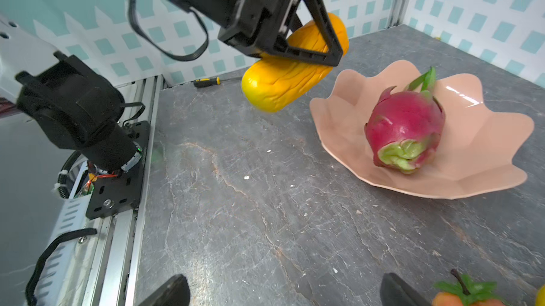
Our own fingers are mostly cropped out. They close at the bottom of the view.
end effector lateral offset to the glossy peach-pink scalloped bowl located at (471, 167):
Right 22.9 cm.
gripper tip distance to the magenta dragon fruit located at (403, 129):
21.5 cm.
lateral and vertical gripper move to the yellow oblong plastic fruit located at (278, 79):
Left 0.3 cm, up 7.6 cm.
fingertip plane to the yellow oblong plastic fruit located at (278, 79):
12.8 cm.
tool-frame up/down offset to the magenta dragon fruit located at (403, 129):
Up 2.6 cm.
